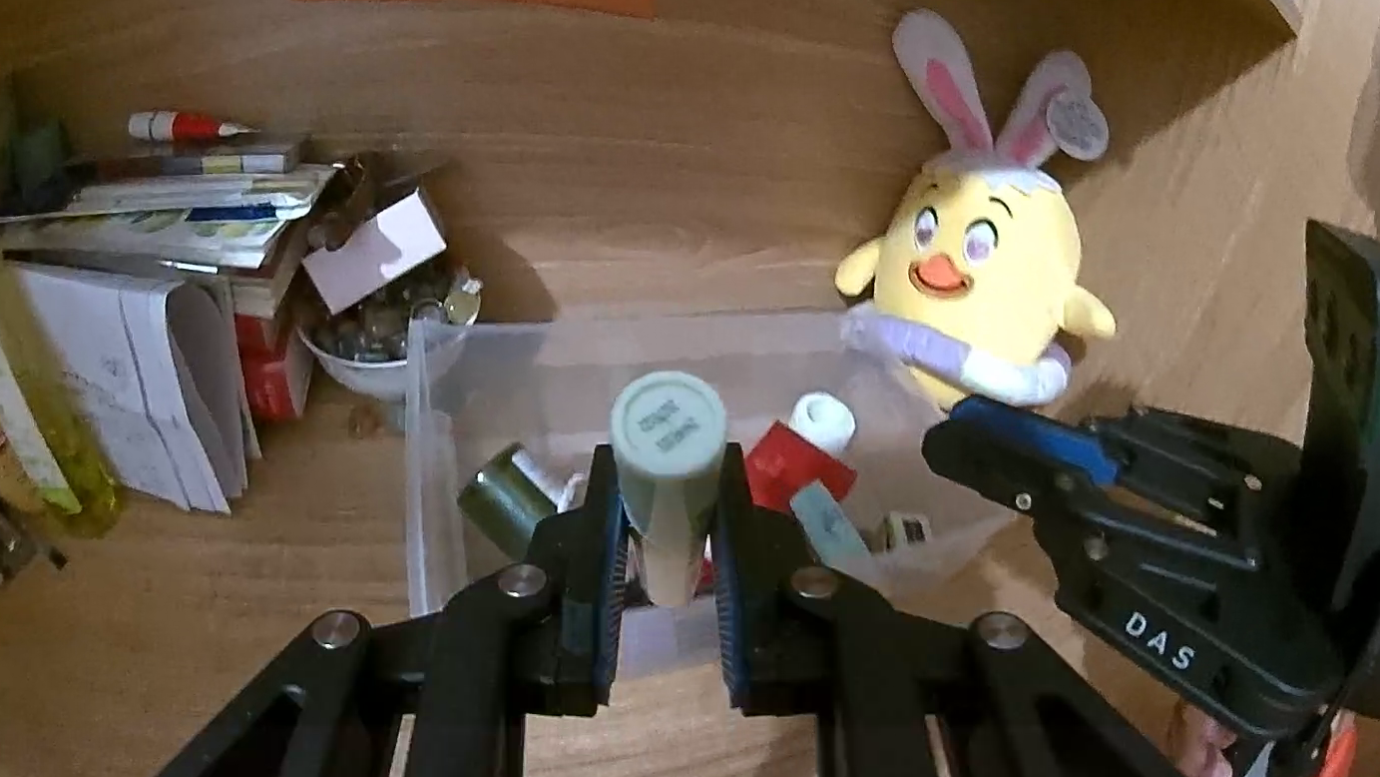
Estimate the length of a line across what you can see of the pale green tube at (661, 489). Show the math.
True size ≈ 1.6 cm
Endpoints: (620, 489), (718, 489)
Size in pixels = 718 - 620 = 98 px
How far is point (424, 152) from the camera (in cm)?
33.3
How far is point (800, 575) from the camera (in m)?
0.079
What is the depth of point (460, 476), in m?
0.295
